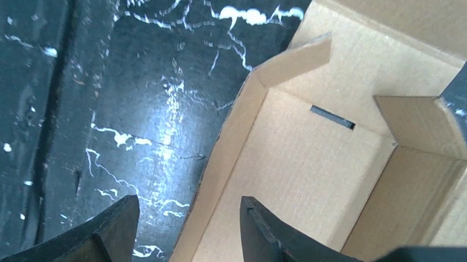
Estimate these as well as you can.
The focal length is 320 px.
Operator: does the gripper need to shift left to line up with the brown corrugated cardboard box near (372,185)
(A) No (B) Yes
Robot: (A)
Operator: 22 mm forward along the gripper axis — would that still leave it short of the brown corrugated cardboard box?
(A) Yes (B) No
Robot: (A)
